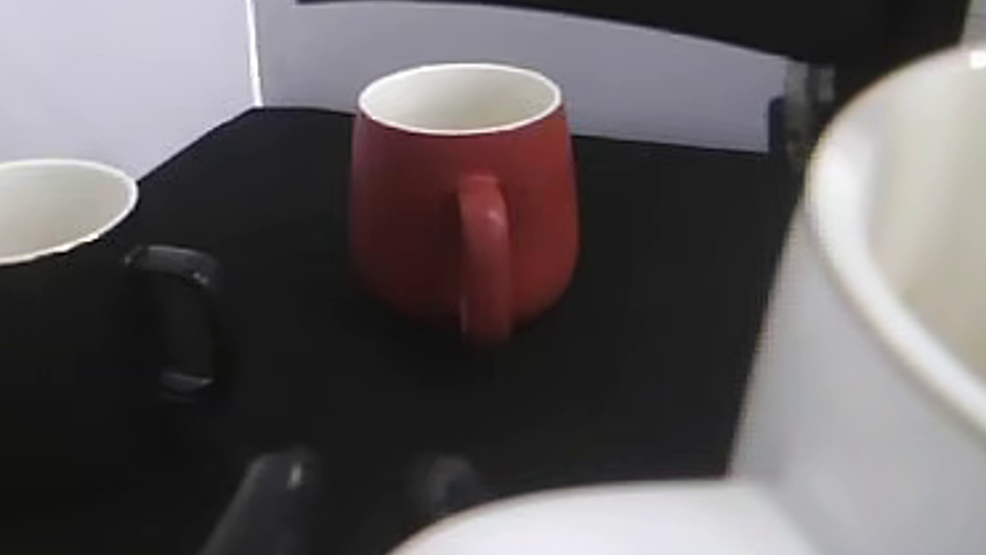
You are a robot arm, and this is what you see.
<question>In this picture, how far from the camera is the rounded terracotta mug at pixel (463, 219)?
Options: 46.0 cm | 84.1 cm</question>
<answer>46.0 cm</answer>
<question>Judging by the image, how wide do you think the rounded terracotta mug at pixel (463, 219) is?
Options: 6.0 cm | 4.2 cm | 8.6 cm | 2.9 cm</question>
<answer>8.6 cm</answer>
